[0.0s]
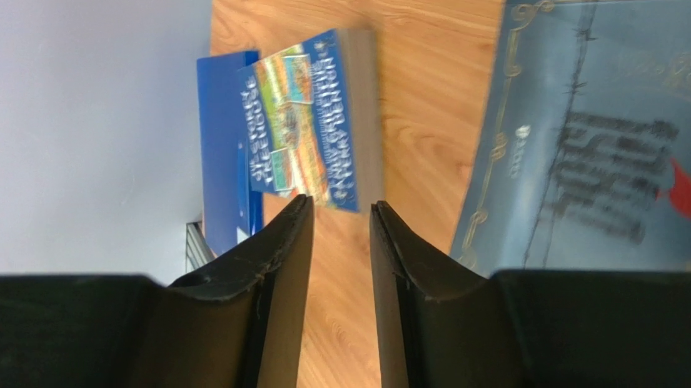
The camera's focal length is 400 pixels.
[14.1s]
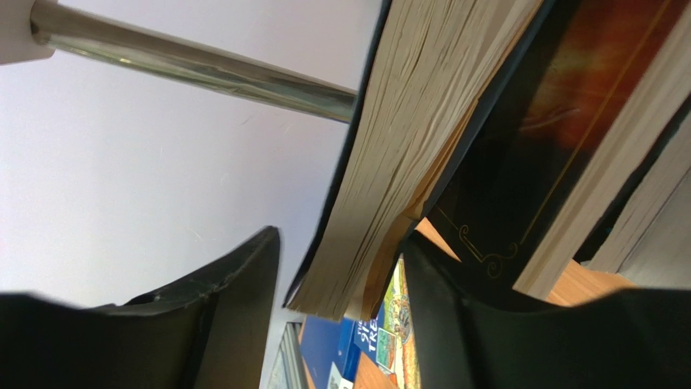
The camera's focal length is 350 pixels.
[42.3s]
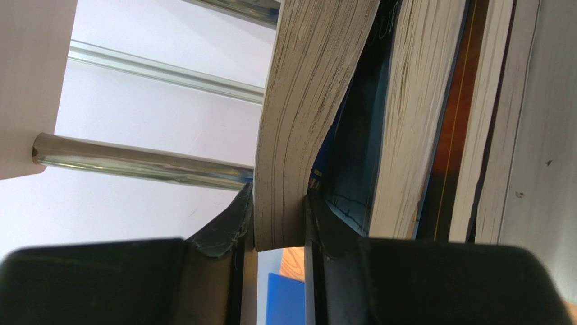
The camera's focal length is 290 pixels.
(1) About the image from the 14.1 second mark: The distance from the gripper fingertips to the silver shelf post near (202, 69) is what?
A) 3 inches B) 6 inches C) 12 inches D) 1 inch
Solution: B
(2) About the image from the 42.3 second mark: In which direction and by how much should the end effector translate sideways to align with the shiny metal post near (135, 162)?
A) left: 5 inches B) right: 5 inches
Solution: A
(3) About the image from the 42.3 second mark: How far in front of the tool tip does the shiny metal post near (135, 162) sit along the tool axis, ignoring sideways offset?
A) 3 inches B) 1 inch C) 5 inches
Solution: A
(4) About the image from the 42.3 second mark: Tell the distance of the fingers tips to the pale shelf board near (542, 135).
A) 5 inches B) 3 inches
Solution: A
